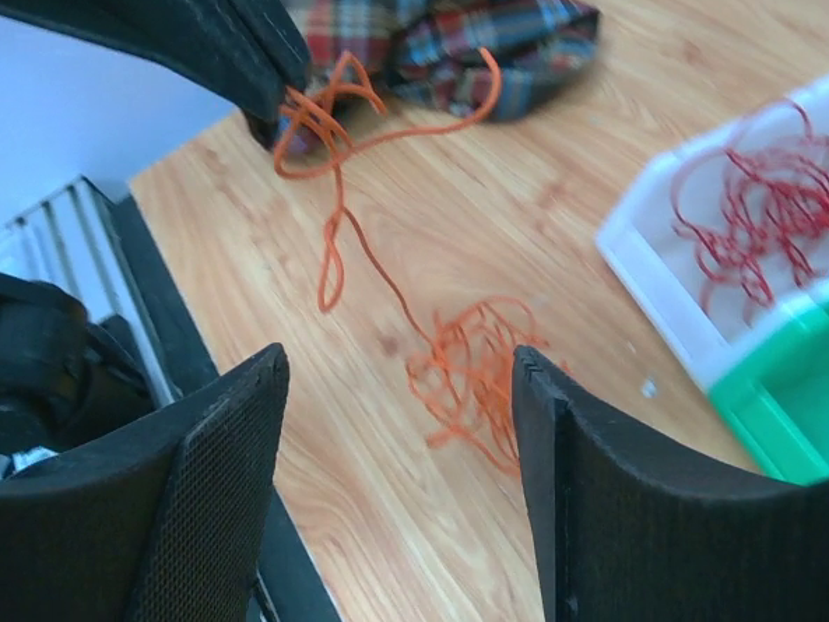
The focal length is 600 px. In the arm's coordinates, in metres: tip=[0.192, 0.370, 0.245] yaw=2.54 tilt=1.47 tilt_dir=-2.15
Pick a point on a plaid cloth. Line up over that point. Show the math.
Plaid cloth: at (407, 7)
Spot straight below the gripper: (515, 546)
Offset right in the picture ≈ -0.042 m
Offset up in the picture ≈ 0.387 m
Picture right, in the arm's axes = (cos(yaw), sin(yaw)) = (cos(2.54), sin(2.54)) = (-0.824, 0.566)
Picture up, in the arm's axes = (-sin(yaw), cos(yaw)) = (-0.566, -0.824)
Move = offset right × picture right + offset up × picture up = -0.042 × (-0.824, 0.566) + 0.387 × (-0.566, -0.824) = (-0.184, -0.343) m
Goal = tip + move = (0.192, 0.370) + (-0.184, -0.343) = (0.008, 0.027) m
Length of the move = √((-0.184)² + (-0.343)²) = 0.389 m
Lined up to begin with (within 0.02 m)? 0.389 ≥ 0.02, so no
